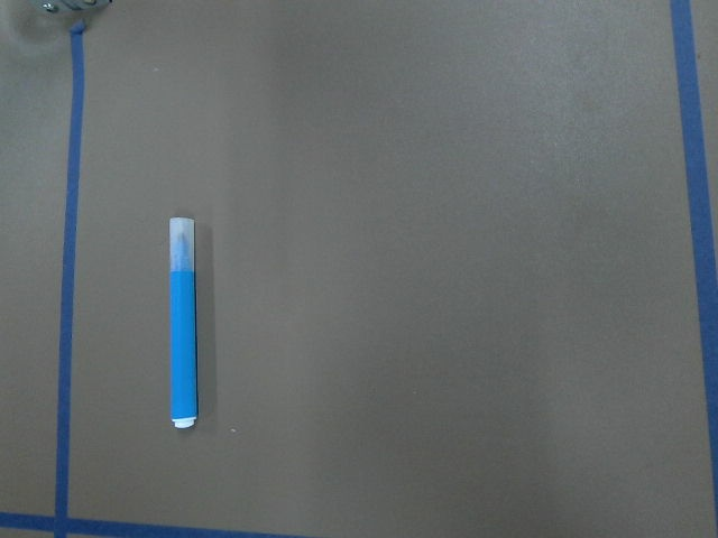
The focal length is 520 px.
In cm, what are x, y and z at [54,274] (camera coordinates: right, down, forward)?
(-21.8, 0.5, 37.0)

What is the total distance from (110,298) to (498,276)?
0.259m

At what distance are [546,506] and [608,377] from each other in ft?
0.251

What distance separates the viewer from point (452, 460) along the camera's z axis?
29.1cm

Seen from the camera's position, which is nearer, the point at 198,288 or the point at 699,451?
the point at 699,451

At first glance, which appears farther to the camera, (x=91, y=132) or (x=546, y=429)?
(x=91, y=132)

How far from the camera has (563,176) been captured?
295 millimetres

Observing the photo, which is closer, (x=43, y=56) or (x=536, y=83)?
(x=536, y=83)

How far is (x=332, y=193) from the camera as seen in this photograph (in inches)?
12.88

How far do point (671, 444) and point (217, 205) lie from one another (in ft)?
0.981

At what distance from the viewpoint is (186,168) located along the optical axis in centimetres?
35.5

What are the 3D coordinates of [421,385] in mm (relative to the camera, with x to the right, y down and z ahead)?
(36, 68, 300)

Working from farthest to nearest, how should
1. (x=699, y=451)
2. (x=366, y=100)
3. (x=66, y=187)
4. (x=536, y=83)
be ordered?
(x=66, y=187) > (x=366, y=100) > (x=536, y=83) > (x=699, y=451)

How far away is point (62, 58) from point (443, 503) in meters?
0.412

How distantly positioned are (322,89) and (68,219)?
0.206 m

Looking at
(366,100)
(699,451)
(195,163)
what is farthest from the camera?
(195,163)

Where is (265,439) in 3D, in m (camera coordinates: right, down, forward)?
(-0.058, 0.106, 0.318)

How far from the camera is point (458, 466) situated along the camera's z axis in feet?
0.950

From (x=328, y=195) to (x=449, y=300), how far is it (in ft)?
0.330

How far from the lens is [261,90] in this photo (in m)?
0.348

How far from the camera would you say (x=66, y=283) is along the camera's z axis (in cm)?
36.6

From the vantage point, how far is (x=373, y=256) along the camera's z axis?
12.44 inches

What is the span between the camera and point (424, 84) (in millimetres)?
321
